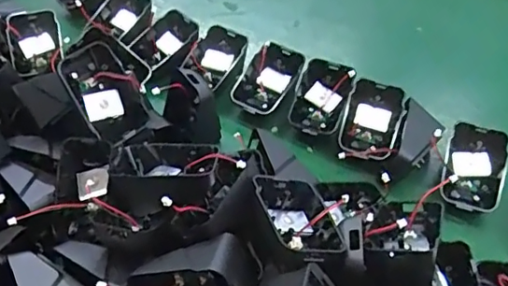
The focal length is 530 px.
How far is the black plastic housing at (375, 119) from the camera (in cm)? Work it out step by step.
Opposite edges: (369, 79), (350, 151)
Actual size: about 6.3 cm
Size in pixels = sqrt((369 - 350)^2 + (151 - 79)^2) = 74 px
Distance from the camera = focal length * actual size / size in pixels = 530 * 6.3 / 74 = 45.1 cm
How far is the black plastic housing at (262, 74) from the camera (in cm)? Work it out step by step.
Opposite edges: (288, 48), (245, 111)
Actual size: about 6.8 cm
Size in pixels = sqrt((288 - 245)^2 + (111 - 48)^2) = 76 px
Distance from the camera = focal length * actual size / size in pixels = 530 * 6.8 / 76 = 47.4 cm
